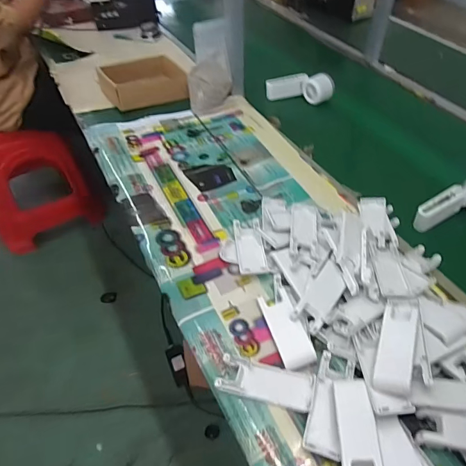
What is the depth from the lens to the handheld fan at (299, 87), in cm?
91.9
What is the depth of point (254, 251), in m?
0.555
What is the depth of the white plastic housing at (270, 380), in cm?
42.9
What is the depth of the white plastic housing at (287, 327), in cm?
47.5
